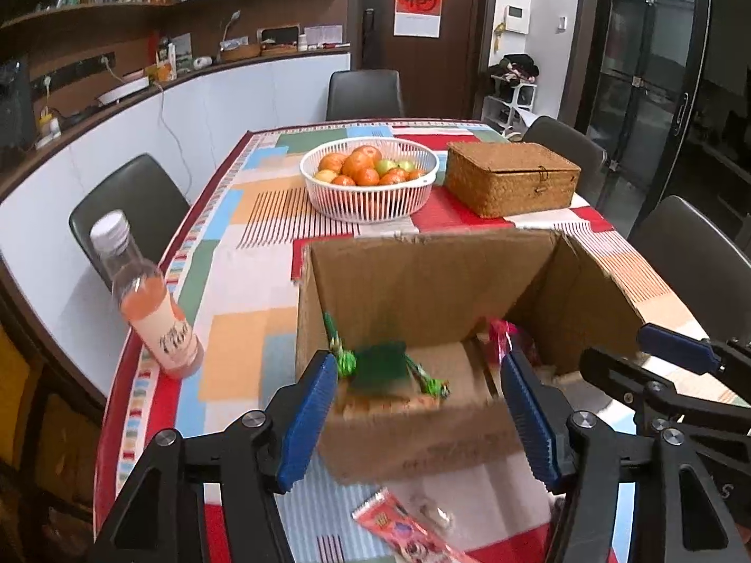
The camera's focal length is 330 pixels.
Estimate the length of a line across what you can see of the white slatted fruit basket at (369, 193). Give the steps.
Real size ≈ 22.1 cm
Opposite edges: (304, 184), (436, 176)
Size in the image = √((436 − 304)² + (184 − 176)²) = 132 px
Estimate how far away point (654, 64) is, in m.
1.009
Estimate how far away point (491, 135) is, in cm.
100.3
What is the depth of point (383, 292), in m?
0.284
